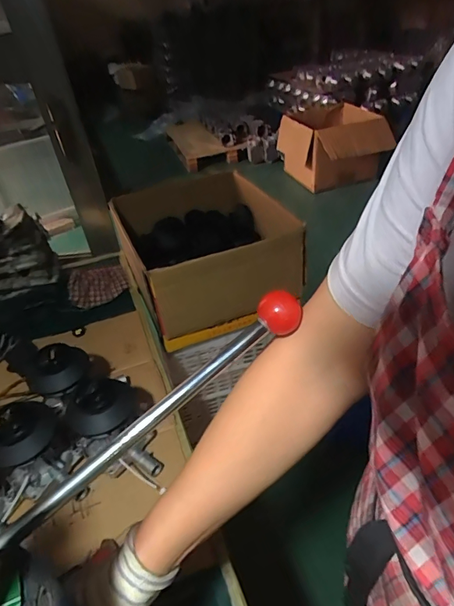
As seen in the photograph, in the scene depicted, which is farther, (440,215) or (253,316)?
(253,316)

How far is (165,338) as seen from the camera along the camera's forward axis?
1.03m

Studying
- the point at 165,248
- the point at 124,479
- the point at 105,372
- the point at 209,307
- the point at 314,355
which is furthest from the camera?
the point at 165,248

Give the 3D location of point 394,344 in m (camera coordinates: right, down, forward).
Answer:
(0.094, 0.023, 0.235)

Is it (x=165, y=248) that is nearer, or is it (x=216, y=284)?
(x=216, y=284)

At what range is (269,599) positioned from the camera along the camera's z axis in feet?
3.48

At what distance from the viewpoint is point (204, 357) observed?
1192mm

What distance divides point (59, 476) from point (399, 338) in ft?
2.10

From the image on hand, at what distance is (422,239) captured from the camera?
229 millimetres

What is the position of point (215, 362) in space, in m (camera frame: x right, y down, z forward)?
(-0.009, 0.045, 0.321)

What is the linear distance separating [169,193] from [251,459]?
1107 mm

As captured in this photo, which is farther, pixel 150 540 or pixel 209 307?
pixel 209 307

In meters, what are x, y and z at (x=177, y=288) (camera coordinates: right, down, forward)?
(-0.111, -0.032, 0.942)

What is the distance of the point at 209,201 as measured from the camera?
1.34m

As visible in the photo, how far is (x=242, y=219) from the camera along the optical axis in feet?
4.30

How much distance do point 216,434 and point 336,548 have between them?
1.02m

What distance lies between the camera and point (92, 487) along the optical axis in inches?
26.98

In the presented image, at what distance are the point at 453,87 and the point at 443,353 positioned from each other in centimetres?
14.0

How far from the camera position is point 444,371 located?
18.5 centimetres

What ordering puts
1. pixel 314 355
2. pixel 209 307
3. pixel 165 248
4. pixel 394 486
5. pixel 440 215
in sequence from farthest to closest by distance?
pixel 165 248, pixel 209 307, pixel 314 355, pixel 394 486, pixel 440 215

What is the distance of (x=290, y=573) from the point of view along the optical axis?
1098 mm

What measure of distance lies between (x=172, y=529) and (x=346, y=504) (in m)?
1.01

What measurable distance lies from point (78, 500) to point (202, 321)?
49.1 cm
